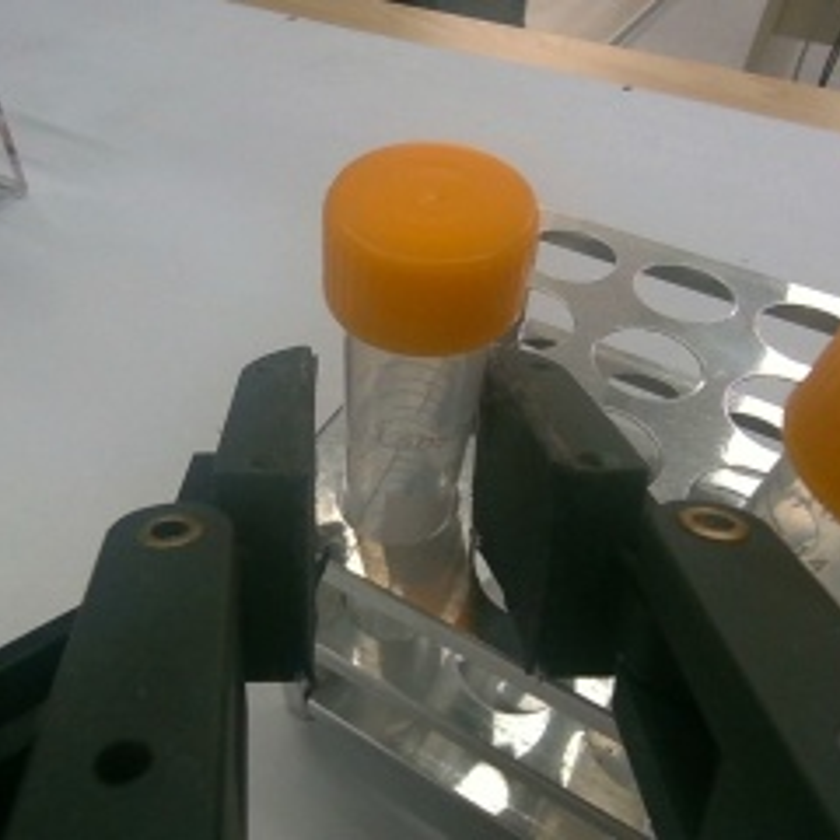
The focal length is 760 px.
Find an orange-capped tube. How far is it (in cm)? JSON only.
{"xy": [432, 208], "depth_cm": 7.2}
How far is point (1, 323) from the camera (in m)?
0.260
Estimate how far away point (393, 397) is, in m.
0.075
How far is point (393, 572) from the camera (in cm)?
9.6
